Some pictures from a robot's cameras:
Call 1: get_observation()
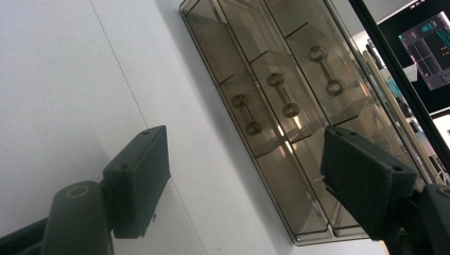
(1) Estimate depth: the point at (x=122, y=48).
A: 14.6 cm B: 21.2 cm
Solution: A
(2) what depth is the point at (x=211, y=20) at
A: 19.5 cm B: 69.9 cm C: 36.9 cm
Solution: A
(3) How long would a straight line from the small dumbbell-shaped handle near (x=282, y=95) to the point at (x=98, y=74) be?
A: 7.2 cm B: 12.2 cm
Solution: B
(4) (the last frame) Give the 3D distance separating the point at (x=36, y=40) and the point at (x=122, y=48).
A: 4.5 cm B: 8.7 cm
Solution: A
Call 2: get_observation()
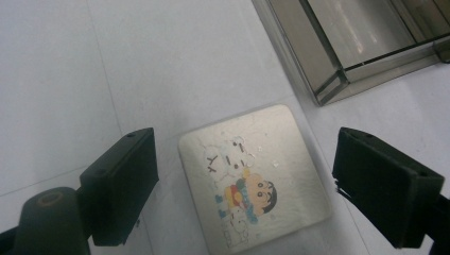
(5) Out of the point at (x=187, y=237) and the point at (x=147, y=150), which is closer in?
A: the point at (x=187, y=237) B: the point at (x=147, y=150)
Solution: B
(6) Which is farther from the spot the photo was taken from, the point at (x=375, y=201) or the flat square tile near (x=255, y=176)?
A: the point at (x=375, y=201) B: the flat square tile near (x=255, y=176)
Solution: B
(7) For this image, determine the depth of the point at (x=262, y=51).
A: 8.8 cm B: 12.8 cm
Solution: B
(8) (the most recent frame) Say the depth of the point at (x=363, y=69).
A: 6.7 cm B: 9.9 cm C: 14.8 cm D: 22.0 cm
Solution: B
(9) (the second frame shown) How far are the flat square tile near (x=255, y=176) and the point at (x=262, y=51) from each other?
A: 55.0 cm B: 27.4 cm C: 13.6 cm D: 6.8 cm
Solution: D
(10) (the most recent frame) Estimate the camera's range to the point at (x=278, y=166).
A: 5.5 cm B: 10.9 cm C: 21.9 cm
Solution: B
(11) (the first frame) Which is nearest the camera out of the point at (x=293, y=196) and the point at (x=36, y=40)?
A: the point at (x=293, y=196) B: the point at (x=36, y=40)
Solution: B
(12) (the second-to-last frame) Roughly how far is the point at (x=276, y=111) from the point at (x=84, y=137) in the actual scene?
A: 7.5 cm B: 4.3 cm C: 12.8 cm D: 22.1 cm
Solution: C
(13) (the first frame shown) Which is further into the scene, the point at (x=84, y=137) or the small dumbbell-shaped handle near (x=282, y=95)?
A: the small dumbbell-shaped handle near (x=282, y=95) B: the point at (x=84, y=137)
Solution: A
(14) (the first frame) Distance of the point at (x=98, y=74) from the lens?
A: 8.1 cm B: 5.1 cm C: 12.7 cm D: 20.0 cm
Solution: C
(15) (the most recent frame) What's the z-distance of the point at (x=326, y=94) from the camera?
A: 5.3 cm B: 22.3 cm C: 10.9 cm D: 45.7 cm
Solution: C
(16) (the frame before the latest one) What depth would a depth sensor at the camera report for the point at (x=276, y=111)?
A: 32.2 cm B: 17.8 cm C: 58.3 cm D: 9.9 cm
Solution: B
